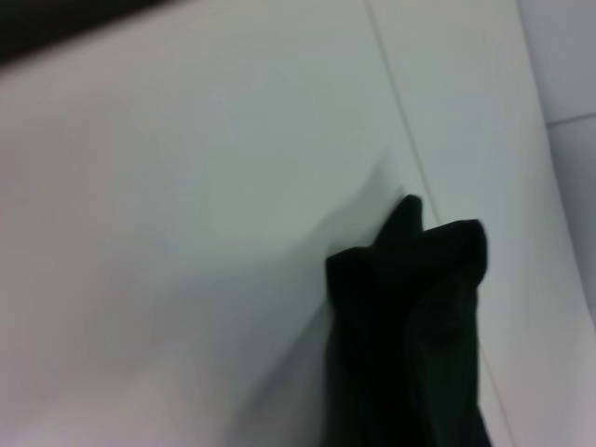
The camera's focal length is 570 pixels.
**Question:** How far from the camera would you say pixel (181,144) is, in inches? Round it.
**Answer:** roughly 8 inches

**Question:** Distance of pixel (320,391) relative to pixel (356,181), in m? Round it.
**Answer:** roughly 0.12 metres

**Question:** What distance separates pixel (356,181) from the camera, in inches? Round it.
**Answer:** roughly 13 inches

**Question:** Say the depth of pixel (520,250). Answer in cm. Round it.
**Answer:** roughly 64 centimetres

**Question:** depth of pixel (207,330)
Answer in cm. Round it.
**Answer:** roughly 21 centimetres

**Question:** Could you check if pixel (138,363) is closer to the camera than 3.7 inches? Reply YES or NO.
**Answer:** NO

